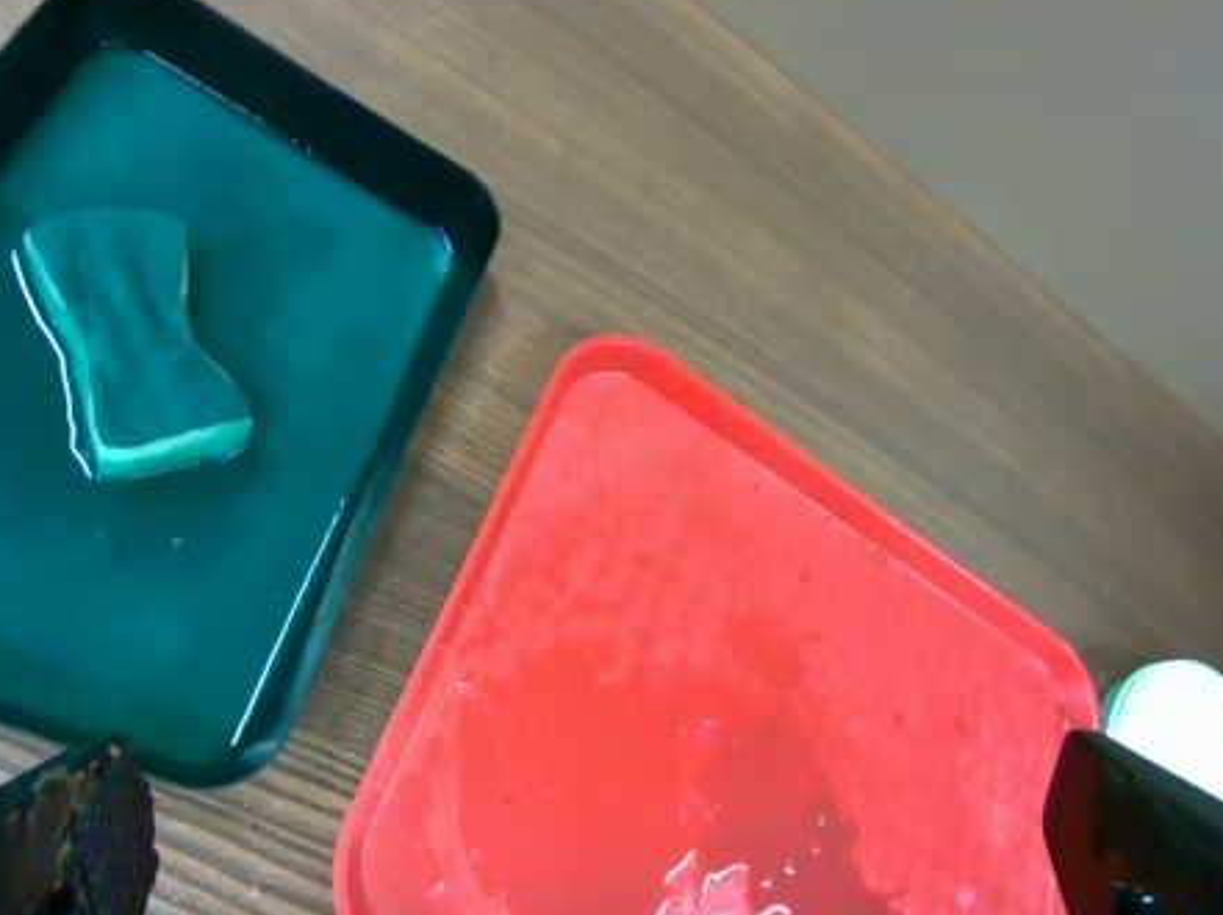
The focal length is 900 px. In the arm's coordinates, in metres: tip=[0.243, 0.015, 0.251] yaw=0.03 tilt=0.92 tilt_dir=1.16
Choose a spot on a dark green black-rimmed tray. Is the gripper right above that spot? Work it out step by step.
Dark green black-rimmed tray: pixel (84, 608)
Spot straight below the gripper: (226, 781)
Gap right in the image: about -0.053 m
Gap up in the image: about 0.055 m
Image right, in the arm's axes = (cos(yaw), sin(yaw)) = (cos(0.03), sin(0.03)) = (1.000, 0.030)
Image up, in the arm's axes = (-sin(yaw), cos(yaw)) = (-0.030, 1.000)
Move = gap right * image right + gap up * image up = -0.053 * (1.000, 0.030) + 0.055 * (-0.030, 1.000) = (-0.055, 0.053) m
New position = tip + move = (0.243, 0.015) + (-0.055, 0.053) = (0.188, 0.068) m
Distance to move = sqrt((-0.055)^2 + 0.053^2) = 0.076 m
Lined up (within 0.02 m)? 0.076 >= 0.02, so no
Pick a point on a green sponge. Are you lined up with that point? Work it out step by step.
Green sponge: pixel (159, 406)
Spot straight below the gripper: (226, 781)
Gap right in the image: about -0.042 m
Gap up in the image: about 0.121 m
Image right, in the arm's axes = (cos(yaw), sin(yaw)) = (cos(0.03), sin(0.03)) = (1.000, 0.030)
Image up, in the arm's axes = (-sin(yaw), cos(yaw)) = (-0.030, 1.000)
Move = gap right * image right + gap up * image up = -0.042 * (1.000, 0.030) + 0.121 * (-0.030, 1.000) = (-0.046, 0.120) m
New position = tip + move = (0.243, 0.015) + (-0.046, 0.120) = (0.197, 0.135) m
Distance to move = sqrt((-0.046)^2 + 0.120^2) = 0.129 m
Lined up (within 0.02 m)? 0.129 >= 0.02, so no
